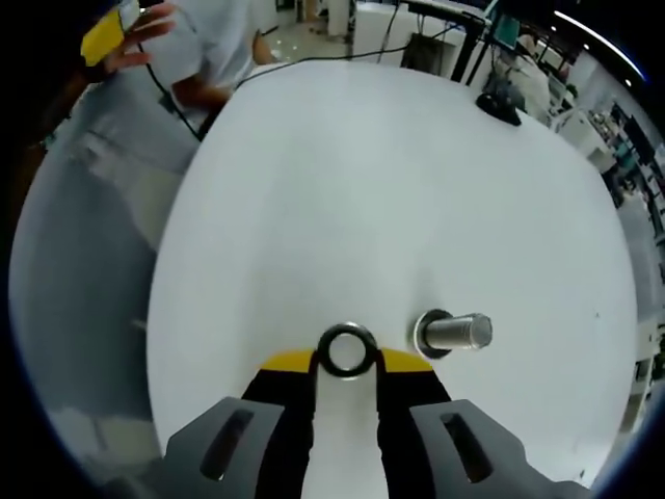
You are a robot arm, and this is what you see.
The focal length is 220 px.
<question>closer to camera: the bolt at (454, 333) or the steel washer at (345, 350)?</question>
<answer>the bolt</answer>
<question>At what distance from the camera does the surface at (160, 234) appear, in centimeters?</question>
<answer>around 17.6cm</answer>
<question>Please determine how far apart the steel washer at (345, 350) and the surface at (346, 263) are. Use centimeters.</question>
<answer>around 6.4cm</answer>
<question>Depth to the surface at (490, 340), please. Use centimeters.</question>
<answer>around 8.6cm</answer>
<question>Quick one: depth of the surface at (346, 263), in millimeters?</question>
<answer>around 166mm</answer>
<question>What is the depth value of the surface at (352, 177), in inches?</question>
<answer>around 7.6in</answer>
